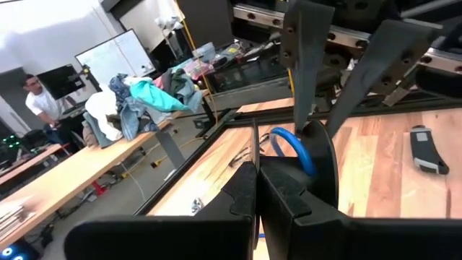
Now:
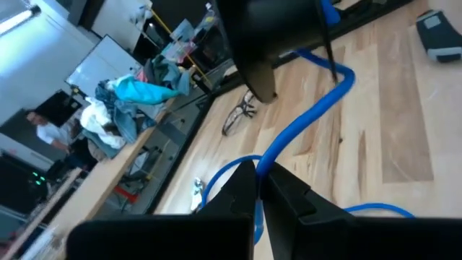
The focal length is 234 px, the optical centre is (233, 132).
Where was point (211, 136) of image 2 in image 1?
[216, 162]
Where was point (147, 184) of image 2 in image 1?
[120, 181]
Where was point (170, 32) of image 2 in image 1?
[194, 48]
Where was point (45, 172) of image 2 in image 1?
[20, 137]
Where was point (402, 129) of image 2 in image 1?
[383, 213]
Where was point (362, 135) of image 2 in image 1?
[351, 207]
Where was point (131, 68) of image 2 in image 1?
[142, 67]
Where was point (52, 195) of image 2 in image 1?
[21, 163]
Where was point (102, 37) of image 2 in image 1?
[126, 30]
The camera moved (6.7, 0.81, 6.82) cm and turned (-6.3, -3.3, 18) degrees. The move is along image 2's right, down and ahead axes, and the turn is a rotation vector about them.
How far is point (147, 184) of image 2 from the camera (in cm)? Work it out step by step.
In image 1: (120, 181)
Lens distortion: small
With the camera's turn undone = (120, 181) rotated by (6.3, 3.3, -18) degrees = (154, 183)
Disparity in x = 154 - 147 = 7 px, too small to triangulate
Depth ≈ 298.5 cm
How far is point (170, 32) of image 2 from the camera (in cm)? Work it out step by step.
In image 1: (194, 48)
Lens distortion: small
With the camera's turn undone = (194, 48) rotated by (6.3, 3.3, -18) degrees = (177, 34)
Disparity in x = 177 - 170 = 7 px, too small to triangulate
Depth ≈ 287.5 cm
